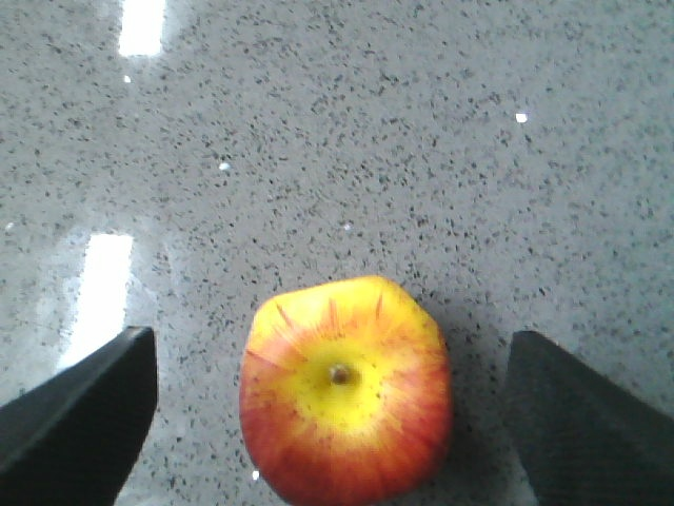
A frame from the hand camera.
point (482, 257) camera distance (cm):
21.7
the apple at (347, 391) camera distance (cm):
14.8
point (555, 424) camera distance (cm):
9.1
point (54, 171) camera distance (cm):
24.2
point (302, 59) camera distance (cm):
25.2
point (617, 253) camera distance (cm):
21.5
